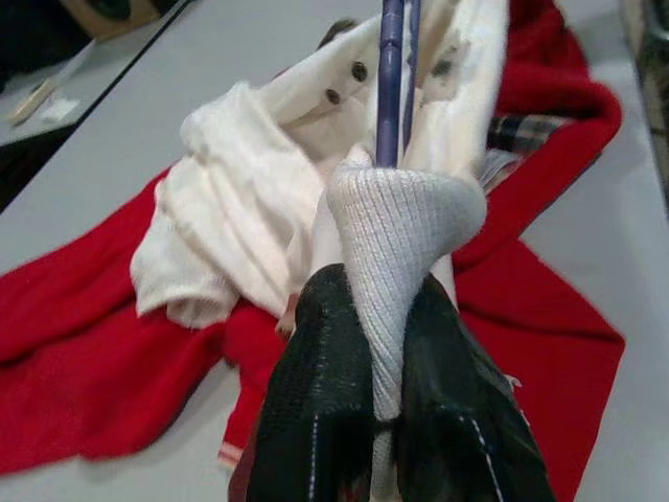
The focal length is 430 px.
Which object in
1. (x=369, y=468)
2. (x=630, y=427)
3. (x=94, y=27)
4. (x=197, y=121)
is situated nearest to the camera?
(x=369, y=468)

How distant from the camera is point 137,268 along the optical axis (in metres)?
0.29

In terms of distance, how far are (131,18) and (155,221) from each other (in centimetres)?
83.8

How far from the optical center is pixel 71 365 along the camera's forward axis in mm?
288

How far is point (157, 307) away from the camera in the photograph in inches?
11.12

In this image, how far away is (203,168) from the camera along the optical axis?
320mm

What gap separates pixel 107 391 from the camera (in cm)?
26.2

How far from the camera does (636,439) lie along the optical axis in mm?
162

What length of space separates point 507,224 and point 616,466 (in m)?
0.12

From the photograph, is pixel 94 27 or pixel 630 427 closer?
pixel 630 427

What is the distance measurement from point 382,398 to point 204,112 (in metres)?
0.33

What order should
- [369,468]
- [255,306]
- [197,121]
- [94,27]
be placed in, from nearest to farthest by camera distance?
[369,468], [255,306], [197,121], [94,27]

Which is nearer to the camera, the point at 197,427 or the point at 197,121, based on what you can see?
the point at 197,427

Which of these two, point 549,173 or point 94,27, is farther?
point 94,27

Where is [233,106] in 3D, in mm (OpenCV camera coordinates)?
(-80, -117, 327)

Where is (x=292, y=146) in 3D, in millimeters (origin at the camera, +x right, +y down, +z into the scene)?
(-30, -75, 289)

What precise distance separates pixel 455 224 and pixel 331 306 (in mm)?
24

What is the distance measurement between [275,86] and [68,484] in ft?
0.97

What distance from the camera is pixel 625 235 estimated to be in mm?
206

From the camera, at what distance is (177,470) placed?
23.4 centimetres

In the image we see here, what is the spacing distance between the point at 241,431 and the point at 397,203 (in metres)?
0.20

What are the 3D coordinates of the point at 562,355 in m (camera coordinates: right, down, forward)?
(0.098, 0.042, 0.182)

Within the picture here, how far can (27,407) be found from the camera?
297 millimetres
